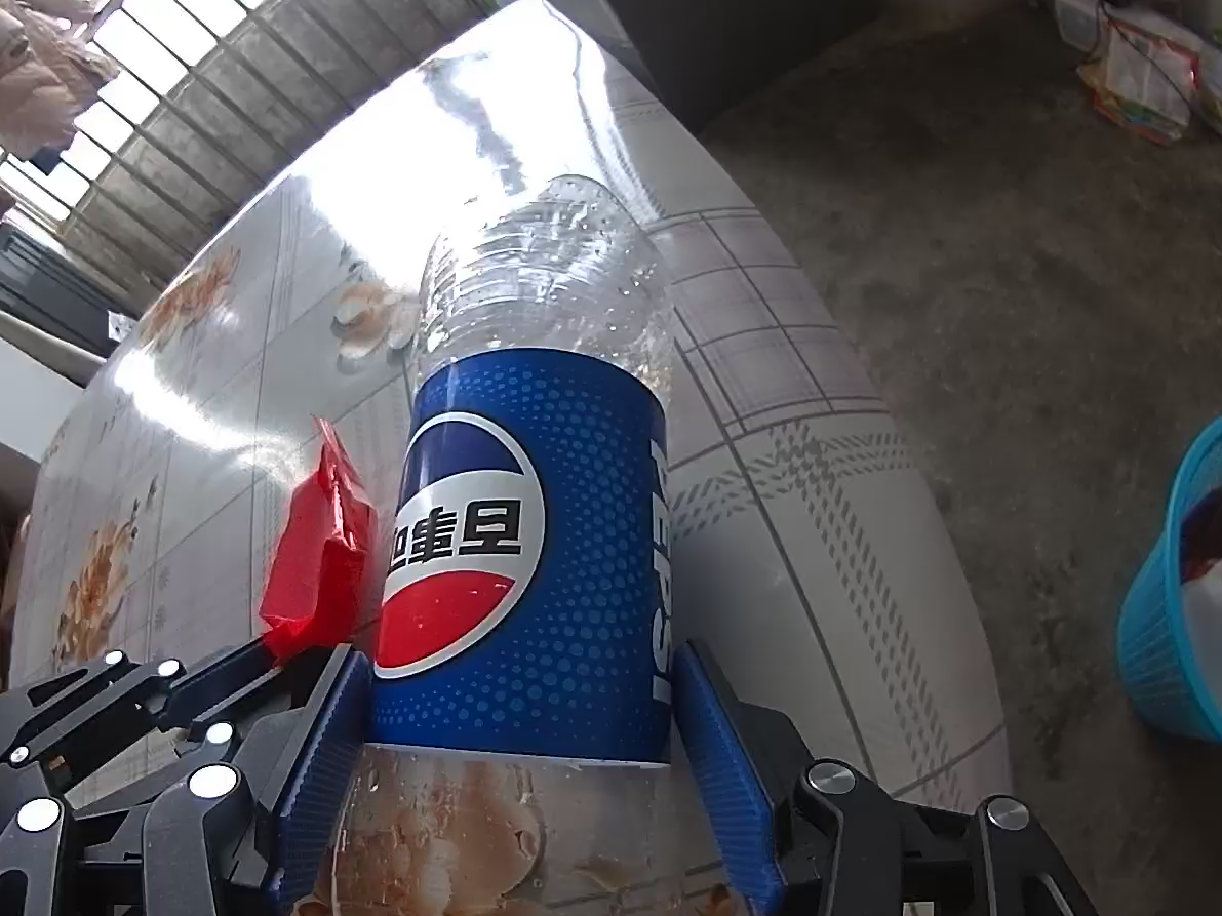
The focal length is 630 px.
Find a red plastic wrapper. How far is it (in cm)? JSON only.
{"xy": [317, 570], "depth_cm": 18.2}
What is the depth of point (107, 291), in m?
1.487
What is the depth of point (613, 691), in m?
0.095
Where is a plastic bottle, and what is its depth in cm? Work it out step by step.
Pixel: (535, 510)
Endpoints: (375, 668), (667, 668)
Apparent span = 667 − 375 = 292 px
Physical span ≈ 5.0 cm
Distance from the camera = focal length × physical span / apparent span = 630 × 5.0 / 292 = 10.8 cm
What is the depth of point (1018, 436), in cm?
49.6
